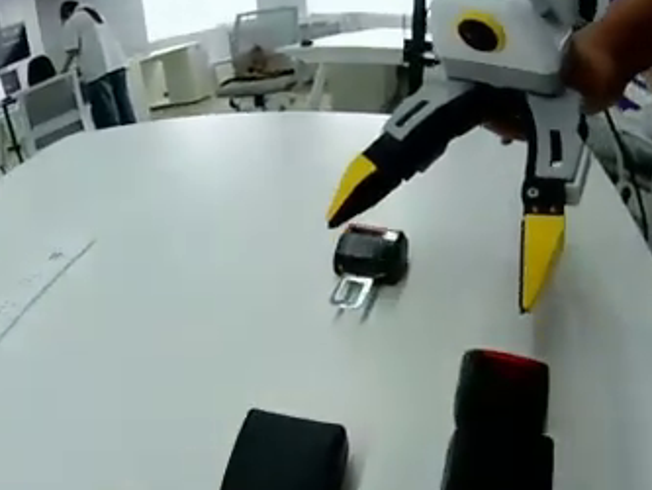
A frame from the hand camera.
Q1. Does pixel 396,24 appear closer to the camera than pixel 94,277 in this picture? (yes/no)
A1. no

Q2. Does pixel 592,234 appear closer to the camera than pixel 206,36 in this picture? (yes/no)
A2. yes

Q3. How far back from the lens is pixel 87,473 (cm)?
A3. approximately 18.7 centimeters

